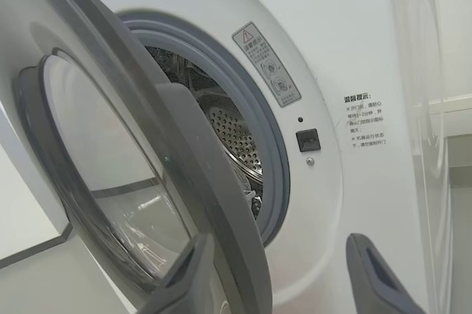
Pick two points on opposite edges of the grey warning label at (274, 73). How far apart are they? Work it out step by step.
Real size ≈ 8.0 cm
Edges: (242, 28), (294, 102)
Size in pixels = √((294 − 242)² + (102 − 28)²) = 90 px
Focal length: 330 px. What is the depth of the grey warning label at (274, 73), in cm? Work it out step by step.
Depth = focal length × real size / size in pixels = 330 × 8.0 / 90 = 29.3 cm
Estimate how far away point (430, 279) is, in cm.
33.5
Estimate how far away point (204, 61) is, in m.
0.33
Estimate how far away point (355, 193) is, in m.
0.31
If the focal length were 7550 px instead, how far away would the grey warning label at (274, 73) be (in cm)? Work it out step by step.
Depth = focal length × real size / size in pixels = 7550 × 8.0 / 90 = 671.1 cm
